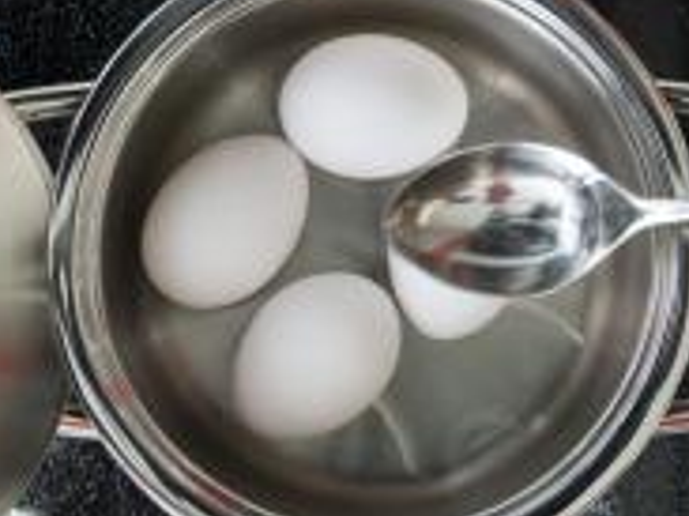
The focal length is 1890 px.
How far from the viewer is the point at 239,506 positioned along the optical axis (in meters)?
0.66

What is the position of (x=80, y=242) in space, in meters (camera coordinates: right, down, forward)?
(-0.09, -0.01, 0.66)

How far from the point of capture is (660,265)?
2.19 feet

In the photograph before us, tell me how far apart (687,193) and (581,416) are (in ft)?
0.33

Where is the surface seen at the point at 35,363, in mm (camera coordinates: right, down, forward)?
(-107, 37, 662)

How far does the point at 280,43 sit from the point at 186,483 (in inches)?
6.7

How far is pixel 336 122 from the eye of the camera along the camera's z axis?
2.29ft

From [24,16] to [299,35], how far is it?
0.12 metres

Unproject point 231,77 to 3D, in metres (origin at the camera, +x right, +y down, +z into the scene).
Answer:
(-0.04, -0.07, 0.71)

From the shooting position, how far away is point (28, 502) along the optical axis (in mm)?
751

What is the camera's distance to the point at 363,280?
716mm

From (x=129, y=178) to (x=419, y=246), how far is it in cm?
11

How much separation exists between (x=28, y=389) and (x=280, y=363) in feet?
0.32

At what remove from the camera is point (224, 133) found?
711 mm

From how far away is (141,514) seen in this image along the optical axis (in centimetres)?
75

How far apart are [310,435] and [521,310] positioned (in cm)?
9

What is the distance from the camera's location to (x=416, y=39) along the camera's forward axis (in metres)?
0.71

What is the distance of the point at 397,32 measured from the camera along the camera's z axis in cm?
71
